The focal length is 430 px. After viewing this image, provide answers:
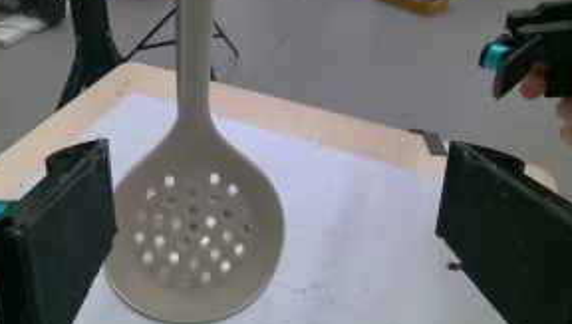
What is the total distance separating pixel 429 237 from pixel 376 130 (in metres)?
0.187

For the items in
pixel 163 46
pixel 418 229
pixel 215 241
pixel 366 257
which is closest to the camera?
pixel 215 241

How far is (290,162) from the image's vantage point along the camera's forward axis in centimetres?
47.8

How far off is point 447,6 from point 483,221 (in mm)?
3094

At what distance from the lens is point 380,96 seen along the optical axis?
1.884 metres

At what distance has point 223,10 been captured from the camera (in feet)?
7.888

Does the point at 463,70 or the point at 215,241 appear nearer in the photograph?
the point at 215,241

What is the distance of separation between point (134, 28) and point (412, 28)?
1539 mm

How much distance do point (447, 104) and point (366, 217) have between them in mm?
1608

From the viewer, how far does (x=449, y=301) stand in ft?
1.221

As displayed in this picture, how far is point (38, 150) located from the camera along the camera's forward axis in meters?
0.454

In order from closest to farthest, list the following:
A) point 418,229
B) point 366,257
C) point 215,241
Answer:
point 215,241, point 366,257, point 418,229

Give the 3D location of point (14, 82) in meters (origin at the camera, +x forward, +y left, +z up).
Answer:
(1.635, 1.112, 0.325)

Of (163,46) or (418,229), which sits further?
(163,46)

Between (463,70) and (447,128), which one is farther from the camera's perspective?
(463,70)

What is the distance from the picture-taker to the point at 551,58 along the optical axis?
0.886 ft

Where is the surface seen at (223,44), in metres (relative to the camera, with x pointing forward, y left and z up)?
(2.086, 0.311, 0.579)

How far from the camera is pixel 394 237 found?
1.363 ft

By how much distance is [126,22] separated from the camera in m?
2.161

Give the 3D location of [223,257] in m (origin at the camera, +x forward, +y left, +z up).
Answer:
(0.248, 0.037, -0.055)

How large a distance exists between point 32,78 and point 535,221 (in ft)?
6.475

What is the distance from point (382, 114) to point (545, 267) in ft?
5.732

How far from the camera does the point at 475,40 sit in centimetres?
247.3
